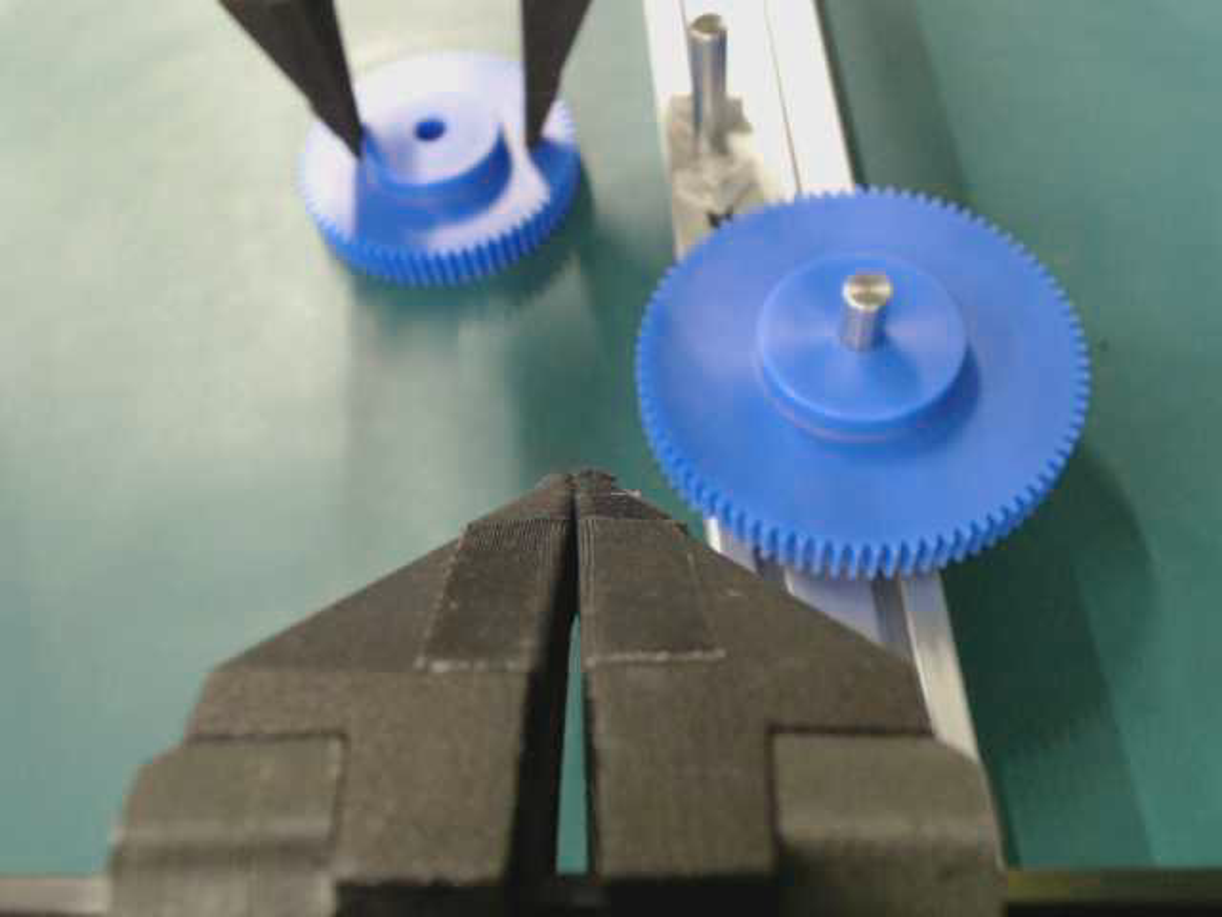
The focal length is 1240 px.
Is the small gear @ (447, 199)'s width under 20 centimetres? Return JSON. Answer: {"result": true}
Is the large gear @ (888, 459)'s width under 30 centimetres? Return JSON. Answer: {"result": true}
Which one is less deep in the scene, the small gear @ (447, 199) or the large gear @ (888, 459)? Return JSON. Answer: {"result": "large gear"}
